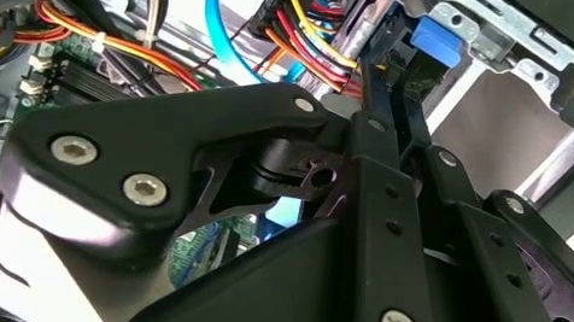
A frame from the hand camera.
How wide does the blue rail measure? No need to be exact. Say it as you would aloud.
one centimetre

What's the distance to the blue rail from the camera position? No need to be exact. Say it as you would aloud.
fifteen centimetres

